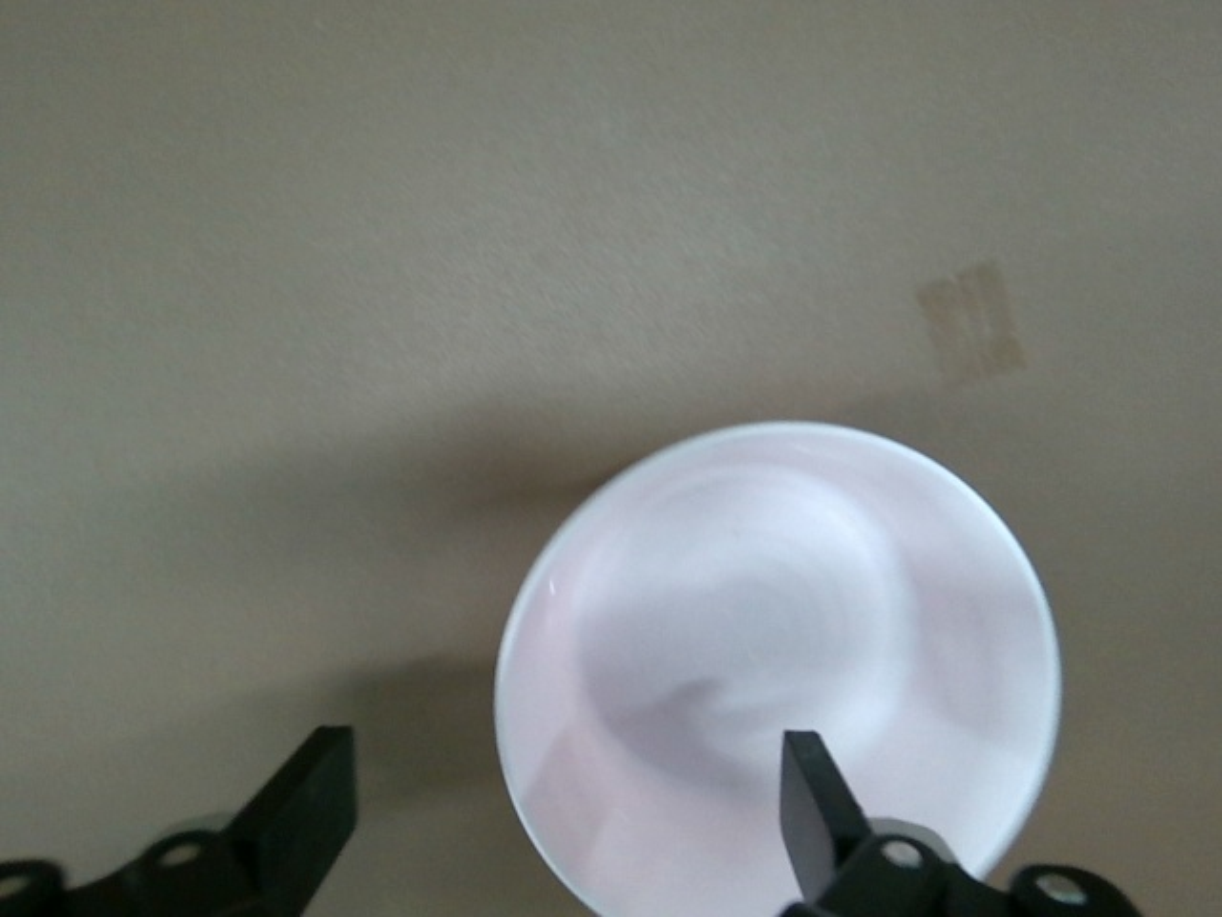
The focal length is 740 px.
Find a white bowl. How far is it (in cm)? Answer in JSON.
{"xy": [774, 577], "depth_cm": 19.4}
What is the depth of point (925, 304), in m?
0.188
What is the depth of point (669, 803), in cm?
19.4
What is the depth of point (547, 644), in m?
0.187
